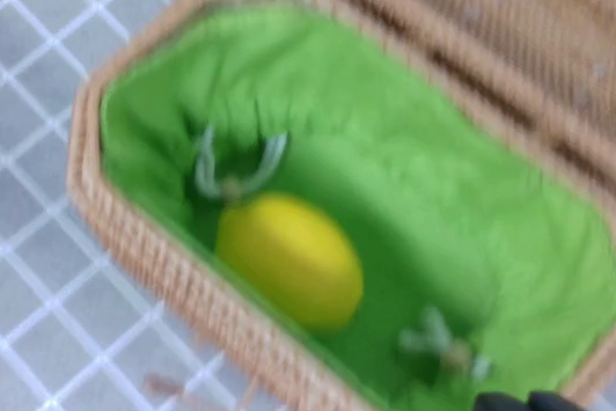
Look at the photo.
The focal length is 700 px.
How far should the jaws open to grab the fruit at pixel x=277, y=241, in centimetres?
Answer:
6.3 centimetres
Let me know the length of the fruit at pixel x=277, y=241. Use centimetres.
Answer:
9.5 centimetres
